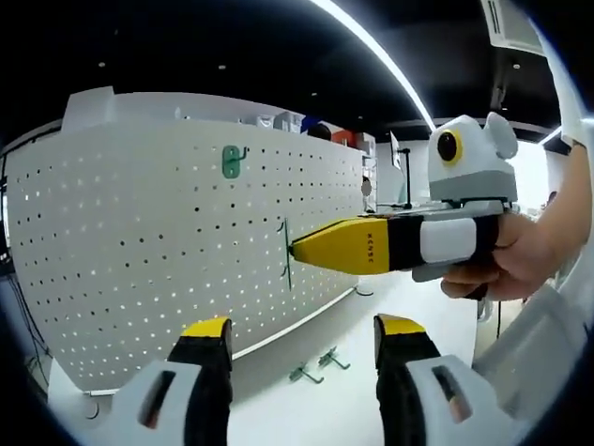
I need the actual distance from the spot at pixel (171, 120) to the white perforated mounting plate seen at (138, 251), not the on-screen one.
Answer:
~16.0 centimetres
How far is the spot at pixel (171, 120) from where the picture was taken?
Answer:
~18.3 centimetres
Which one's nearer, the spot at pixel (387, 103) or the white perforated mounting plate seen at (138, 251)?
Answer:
The white perforated mounting plate seen at (138, 251)
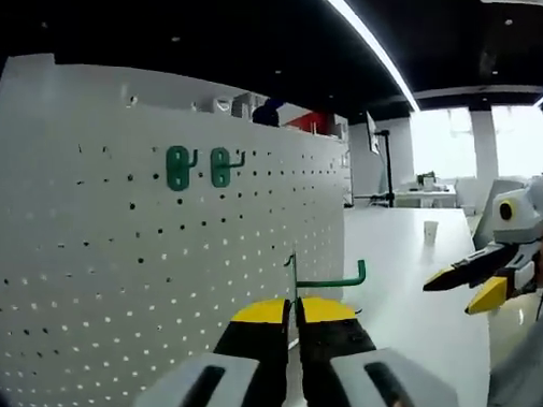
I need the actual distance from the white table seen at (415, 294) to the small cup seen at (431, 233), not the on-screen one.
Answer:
~49.1 centimetres
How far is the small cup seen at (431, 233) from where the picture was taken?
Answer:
~80.1 centimetres
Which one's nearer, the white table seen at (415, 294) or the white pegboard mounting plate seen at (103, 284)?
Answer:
The white pegboard mounting plate
